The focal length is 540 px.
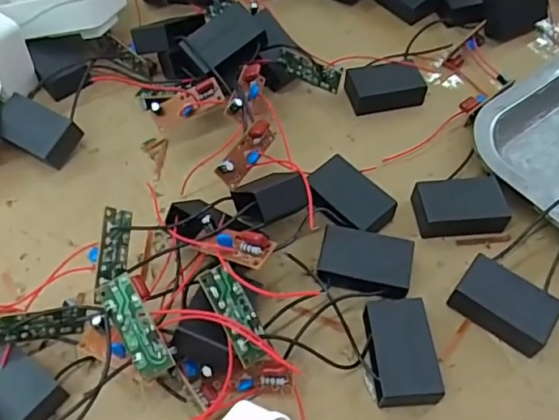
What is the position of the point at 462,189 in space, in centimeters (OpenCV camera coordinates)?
(10.7, -1.2, 31.9)

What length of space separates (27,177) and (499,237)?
0.921 feet

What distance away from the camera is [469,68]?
37.9cm

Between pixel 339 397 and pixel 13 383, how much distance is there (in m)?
0.148

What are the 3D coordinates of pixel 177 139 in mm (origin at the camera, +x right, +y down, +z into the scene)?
(-65, -46, 350)

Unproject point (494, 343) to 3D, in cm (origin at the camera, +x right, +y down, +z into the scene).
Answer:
(10.8, 6.7, 27.3)

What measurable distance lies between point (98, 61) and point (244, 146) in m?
0.133

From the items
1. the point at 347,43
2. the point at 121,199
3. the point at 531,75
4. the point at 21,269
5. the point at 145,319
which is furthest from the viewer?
the point at 347,43

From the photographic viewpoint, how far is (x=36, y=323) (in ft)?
0.836

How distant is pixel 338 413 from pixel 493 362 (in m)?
0.082

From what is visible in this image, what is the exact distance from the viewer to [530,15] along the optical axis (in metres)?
0.408

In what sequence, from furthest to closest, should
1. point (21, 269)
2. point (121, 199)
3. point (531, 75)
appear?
point (531, 75)
point (121, 199)
point (21, 269)

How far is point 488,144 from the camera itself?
32.8 centimetres

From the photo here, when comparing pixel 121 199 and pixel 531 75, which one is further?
pixel 531 75

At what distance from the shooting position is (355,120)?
1.190 feet

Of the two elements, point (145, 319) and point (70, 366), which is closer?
point (145, 319)

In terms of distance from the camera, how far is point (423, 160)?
34.3cm

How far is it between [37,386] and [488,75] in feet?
1.067

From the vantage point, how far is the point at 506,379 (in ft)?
0.864

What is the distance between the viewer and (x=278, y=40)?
358 mm

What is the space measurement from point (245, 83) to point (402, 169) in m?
0.111

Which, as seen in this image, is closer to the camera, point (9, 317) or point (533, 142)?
point (9, 317)

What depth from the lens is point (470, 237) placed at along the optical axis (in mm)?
311
